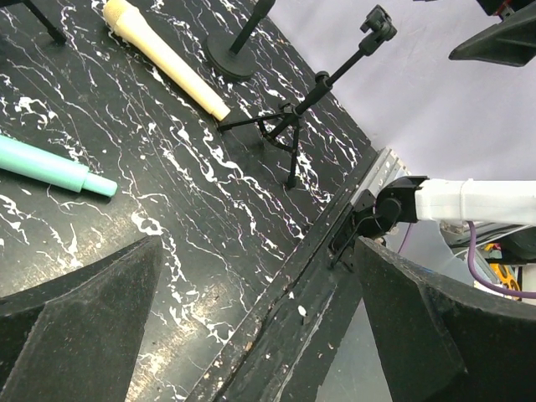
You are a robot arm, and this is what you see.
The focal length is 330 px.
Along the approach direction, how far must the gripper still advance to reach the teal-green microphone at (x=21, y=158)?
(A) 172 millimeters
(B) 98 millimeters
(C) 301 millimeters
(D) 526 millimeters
(A) 172 millimeters
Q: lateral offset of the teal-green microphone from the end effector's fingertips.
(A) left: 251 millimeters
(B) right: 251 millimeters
(A) left: 251 millimeters
